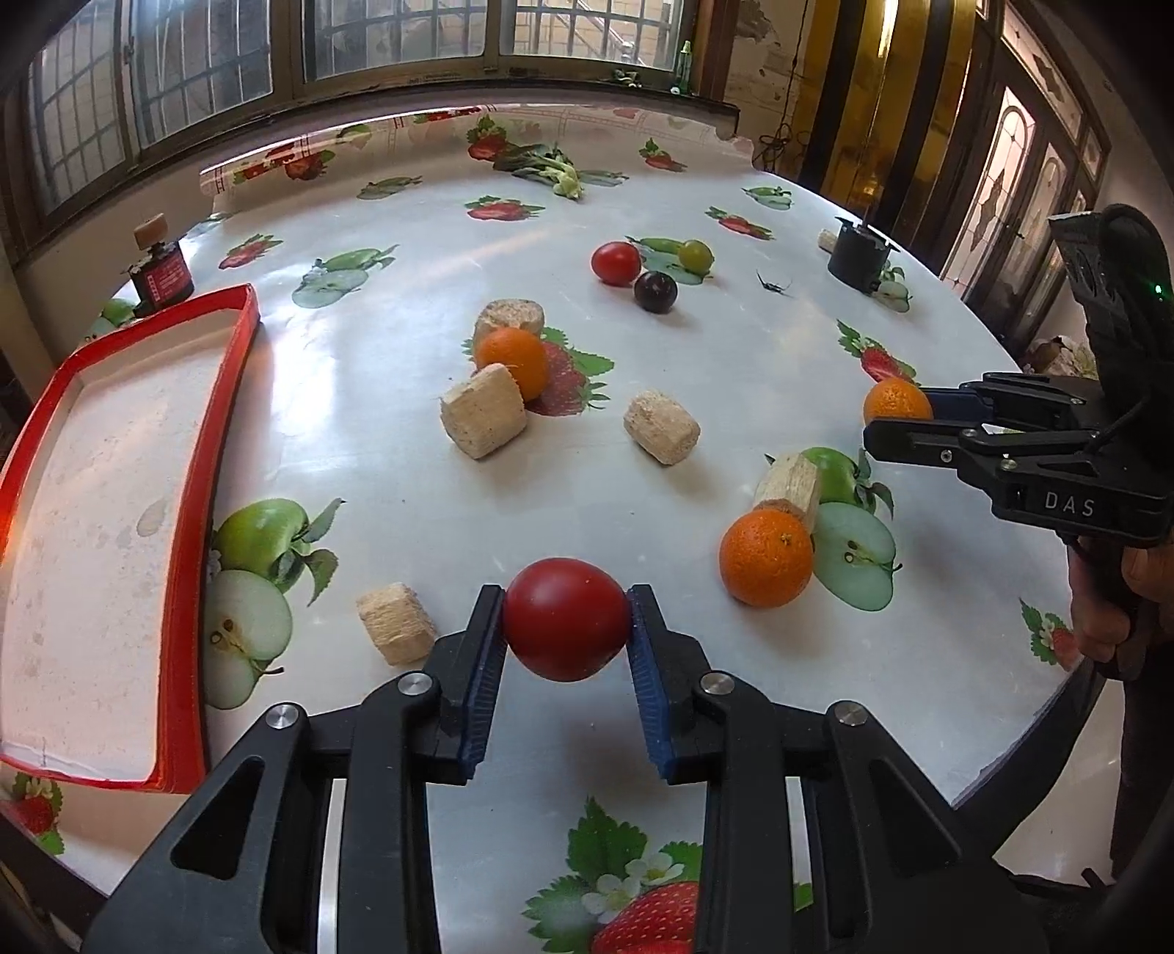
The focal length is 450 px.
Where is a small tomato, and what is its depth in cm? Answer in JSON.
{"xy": [616, 263], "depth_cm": 27.6}
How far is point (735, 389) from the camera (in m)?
0.234
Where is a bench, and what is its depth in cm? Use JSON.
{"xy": [366, 456], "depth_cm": 18.7}
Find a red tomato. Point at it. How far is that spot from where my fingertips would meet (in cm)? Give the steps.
Where the fingertips would meet: pixel (562, 599), depth ~ 13.1 cm
Red tomato: pixel (566, 618), depth ~ 10.2 cm
Forward = object depth - fingertip depth = 10.2 - 13.1 = -2.9 cm
Right of the fingertips ~ 0.1 cm
Down from the fingertips ~ -0.3 cm
Distance = sqrt(forward**2 + right**2 + down**2) = sqrt((-2.9)**2 + 0.1**2 + (-0.3)**2) = 2.9 cm
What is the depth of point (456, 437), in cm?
18.2
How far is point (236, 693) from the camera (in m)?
0.118
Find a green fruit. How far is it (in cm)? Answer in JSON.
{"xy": [695, 253], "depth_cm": 30.8}
